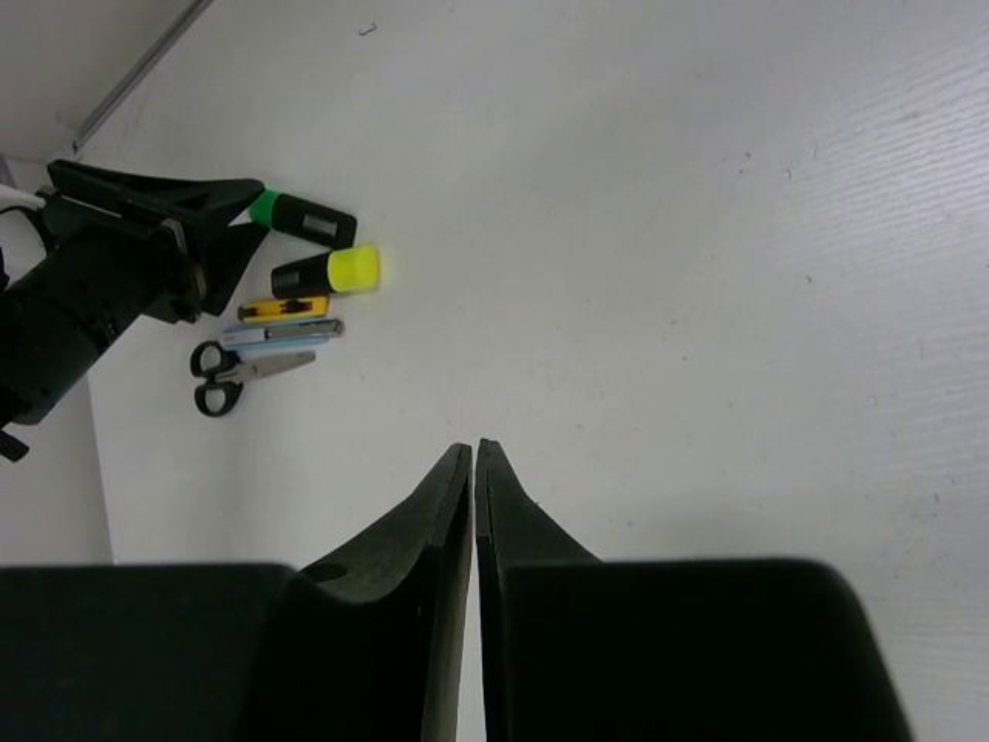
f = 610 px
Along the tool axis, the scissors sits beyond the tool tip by twenty-six centimetres.
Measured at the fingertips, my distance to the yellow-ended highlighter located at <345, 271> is twenty-seven centimetres.
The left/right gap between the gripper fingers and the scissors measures twenty-three centimetres left.
